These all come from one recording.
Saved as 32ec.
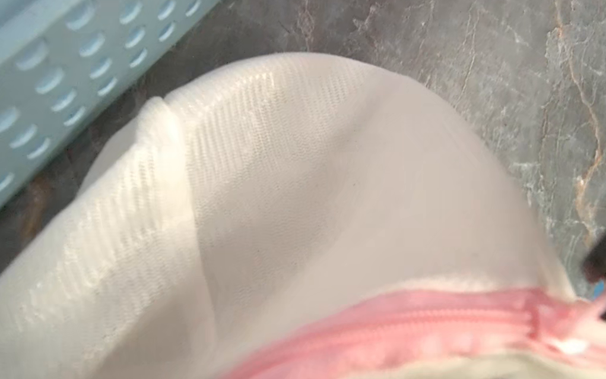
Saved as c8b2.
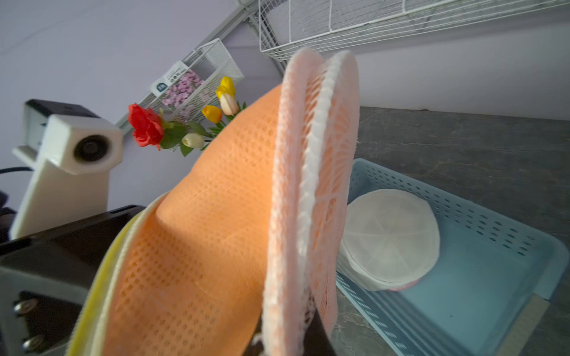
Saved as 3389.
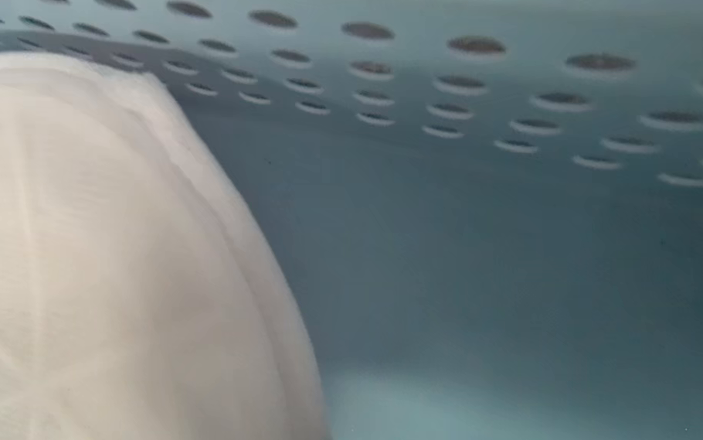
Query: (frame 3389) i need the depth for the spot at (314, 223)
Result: I'd estimate 14.7 cm.
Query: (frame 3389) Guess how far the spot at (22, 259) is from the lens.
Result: Around 10.4 cm.
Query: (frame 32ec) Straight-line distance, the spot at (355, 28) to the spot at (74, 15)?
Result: Approximately 14.4 cm.
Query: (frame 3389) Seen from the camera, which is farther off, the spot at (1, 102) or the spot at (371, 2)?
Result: The spot at (1, 102) lies farther out.
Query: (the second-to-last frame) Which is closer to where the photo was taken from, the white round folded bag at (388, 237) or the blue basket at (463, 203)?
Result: The closer one is the blue basket.
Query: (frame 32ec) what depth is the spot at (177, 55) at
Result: 18.2 cm, roughly.
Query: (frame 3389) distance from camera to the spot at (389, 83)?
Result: About 10.3 cm.
